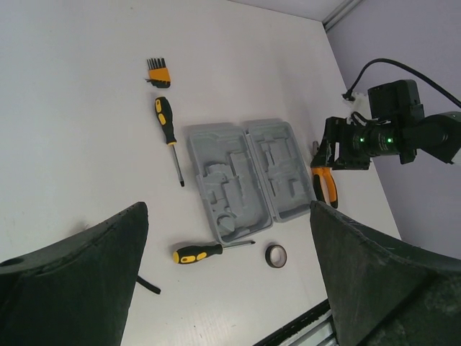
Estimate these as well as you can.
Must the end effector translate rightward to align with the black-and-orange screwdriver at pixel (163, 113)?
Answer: Nope.
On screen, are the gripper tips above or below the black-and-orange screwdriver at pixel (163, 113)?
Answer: Below.
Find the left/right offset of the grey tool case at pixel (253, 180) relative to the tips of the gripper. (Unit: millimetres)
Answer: Right: 45 mm.
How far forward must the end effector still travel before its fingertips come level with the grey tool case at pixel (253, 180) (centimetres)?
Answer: 25.4 cm.
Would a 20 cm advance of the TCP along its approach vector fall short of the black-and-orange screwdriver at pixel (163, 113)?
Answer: Yep.
